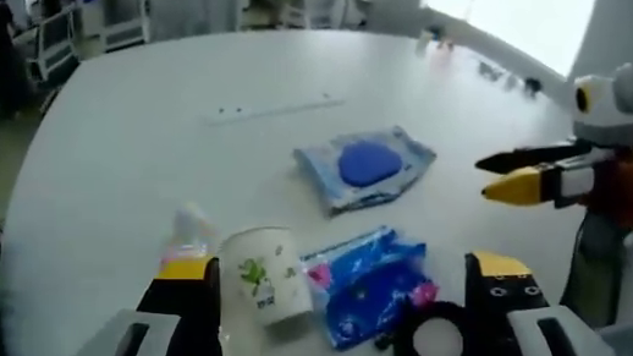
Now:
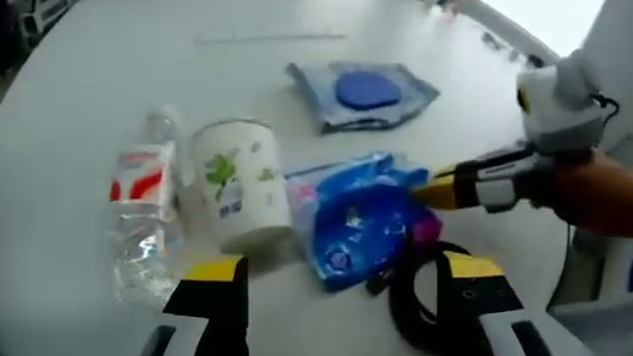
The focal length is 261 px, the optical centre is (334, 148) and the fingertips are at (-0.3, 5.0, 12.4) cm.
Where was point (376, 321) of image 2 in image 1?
out of view
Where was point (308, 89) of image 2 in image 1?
[314, 173]
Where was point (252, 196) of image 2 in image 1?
[281, 291]
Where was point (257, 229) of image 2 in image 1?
[287, 317]
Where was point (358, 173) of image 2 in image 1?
[365, 251]
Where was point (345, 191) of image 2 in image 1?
[354, 271]
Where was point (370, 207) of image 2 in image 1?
[376, 281]
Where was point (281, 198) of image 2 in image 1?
[303, 289]
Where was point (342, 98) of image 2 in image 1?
[346, 177]
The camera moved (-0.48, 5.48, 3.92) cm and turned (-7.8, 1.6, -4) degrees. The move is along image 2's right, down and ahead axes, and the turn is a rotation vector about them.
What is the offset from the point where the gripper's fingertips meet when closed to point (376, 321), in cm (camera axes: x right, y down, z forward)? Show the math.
Same point in image 1: out of view, so can't triangulate
Depth ≈ 16.4 cm
Right of the camera ≈ 3.2 cm
Down from the camera ≈ 13.0 cm
Offset = (right, down, depth) - fingertips = (3.2, 13.0, 16.4) - (-0.3, 5.0, 12.4) = (3.5, 8.0, 4.0) cm
Would closing now pinch that exact spot? no
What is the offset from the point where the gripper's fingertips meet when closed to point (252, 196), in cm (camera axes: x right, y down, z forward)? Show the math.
Same point in image 1: (281, 291)
Lens distortion: too large to triangulate
Depth ≈ 15.2 cm
Right of the camera ≈ -5.0 cm
Down from the camera ≈ 2.9 cm
Offset = (right, down, depth) - fingertips = (-5.0, 2.9, 15.2) - (-0.3, 5.0, 12.4) = (-4.7, -2.1, 2.8) cm
Would closing now pinch that exact spot? no
